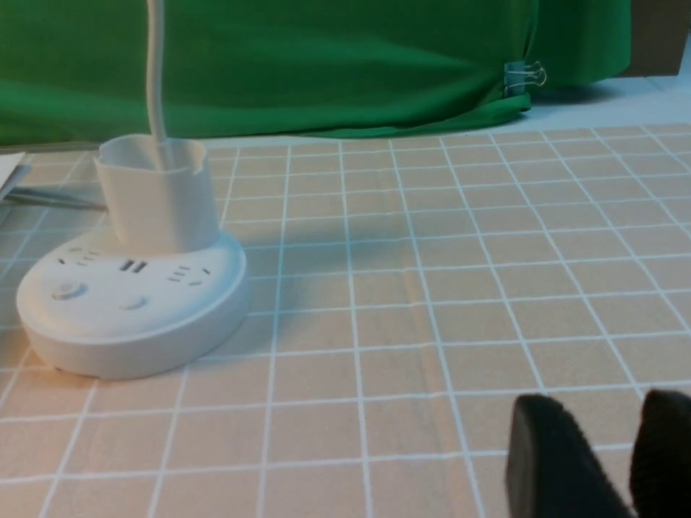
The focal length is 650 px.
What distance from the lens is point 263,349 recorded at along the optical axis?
37.4cm

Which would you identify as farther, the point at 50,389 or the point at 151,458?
the point at 50,389

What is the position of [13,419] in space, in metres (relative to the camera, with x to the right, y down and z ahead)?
(-0.170, 0.082, 0.335)

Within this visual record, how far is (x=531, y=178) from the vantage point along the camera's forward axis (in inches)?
21.38

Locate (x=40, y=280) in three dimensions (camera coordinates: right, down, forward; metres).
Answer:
(-0.179, 0.013, 0.385)

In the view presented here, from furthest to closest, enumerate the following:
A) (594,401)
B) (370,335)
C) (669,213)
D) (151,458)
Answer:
(669,213) → (370,335) → (594,401) → (151,458)

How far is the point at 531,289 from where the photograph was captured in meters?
0.416

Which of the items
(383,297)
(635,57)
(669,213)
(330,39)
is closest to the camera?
(383,297)

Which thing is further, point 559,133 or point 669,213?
point 559,133

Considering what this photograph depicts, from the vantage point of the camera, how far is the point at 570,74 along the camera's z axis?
2.184ft

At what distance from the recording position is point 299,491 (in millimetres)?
294

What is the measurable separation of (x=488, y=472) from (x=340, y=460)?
6.8cm

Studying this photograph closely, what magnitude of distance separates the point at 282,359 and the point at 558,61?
0.456 metres

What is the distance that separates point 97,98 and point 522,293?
44.0 centimetres

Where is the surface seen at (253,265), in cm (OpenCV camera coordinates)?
(-6.3, 0.5, 44.7)

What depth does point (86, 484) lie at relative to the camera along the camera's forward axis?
0.983ft

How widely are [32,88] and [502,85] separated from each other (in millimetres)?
444

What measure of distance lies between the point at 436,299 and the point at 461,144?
0.241 metres

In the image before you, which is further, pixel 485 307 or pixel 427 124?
pixel 427 124

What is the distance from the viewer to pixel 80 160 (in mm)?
597

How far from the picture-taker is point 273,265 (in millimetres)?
448

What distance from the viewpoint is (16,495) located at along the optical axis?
0.971 feet

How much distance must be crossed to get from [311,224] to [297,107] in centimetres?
18.5
